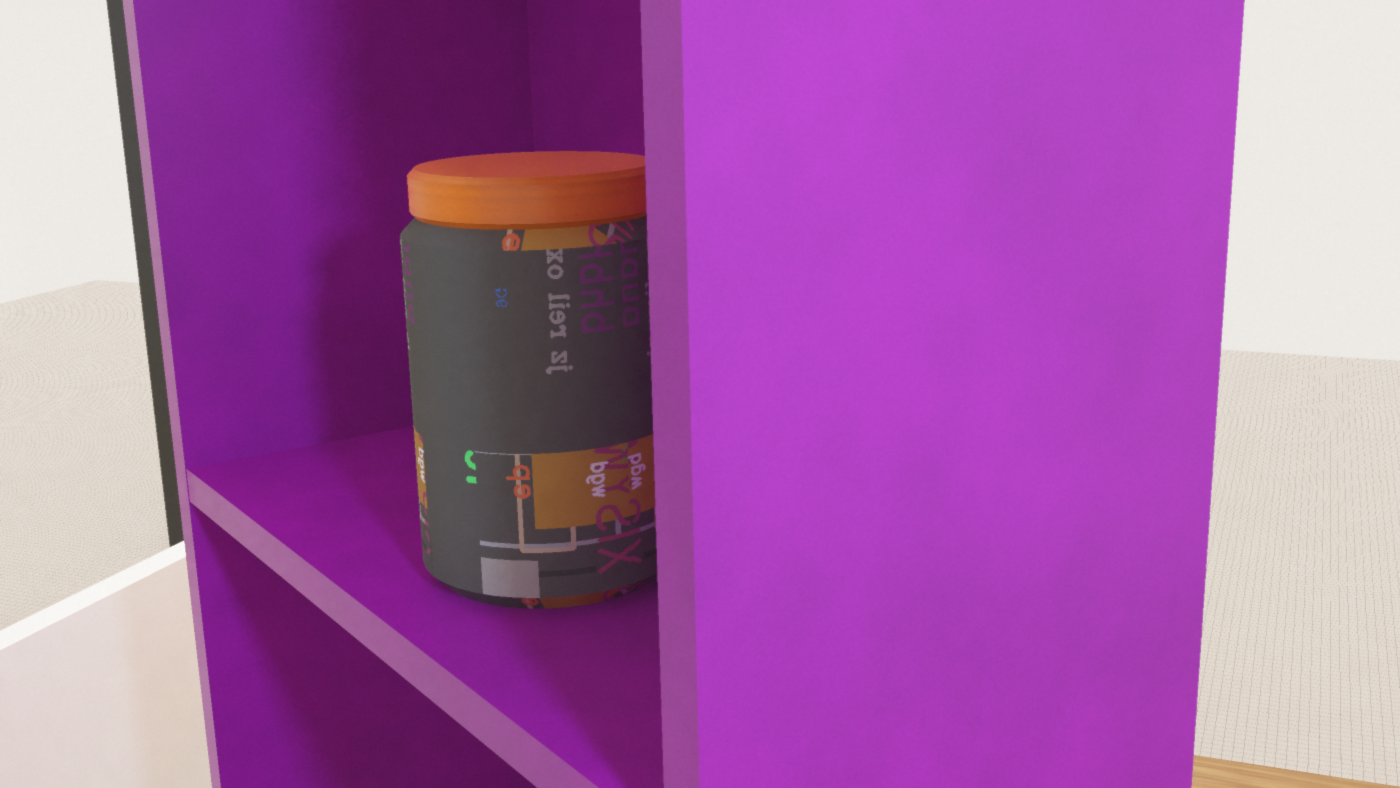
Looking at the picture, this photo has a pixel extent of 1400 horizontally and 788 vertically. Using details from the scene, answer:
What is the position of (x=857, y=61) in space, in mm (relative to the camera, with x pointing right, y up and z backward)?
(32, 67, -307)

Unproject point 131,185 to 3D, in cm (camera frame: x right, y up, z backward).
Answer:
(-97.7, 35.8, -262.5)

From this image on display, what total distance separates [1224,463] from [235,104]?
10.856ft

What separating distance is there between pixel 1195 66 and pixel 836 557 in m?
0.150

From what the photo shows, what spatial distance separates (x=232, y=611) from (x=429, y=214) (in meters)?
0.266

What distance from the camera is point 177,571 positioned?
0.945 metres

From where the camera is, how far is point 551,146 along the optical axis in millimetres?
664

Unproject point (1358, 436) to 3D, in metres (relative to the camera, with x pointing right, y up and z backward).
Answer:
(1.623, -0.105, -3.766)

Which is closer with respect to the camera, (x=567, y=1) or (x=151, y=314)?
(x=567, y=1)

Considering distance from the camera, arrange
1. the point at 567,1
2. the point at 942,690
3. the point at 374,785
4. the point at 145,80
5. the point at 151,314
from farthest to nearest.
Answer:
the point at 151,314 > the point at 374,785 > the point at 567,1 > the point at 145,80 > the point at 942,690

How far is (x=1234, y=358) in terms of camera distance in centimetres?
457.0

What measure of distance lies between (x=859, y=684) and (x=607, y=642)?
117mm

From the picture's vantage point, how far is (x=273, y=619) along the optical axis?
2.132 feet

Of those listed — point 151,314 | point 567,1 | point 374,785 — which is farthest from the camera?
point 151,314

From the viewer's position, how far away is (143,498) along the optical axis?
3.494 meters

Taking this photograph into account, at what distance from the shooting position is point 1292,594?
2.808 meters

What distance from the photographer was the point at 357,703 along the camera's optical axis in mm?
681

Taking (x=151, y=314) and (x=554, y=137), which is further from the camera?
(x=151, y=314)

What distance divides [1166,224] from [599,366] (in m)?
0.165

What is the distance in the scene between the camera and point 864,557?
0.336 metres

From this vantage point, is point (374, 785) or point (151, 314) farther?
point (151, 314)

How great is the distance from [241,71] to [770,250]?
364 mm

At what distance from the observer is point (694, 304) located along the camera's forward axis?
0.296m
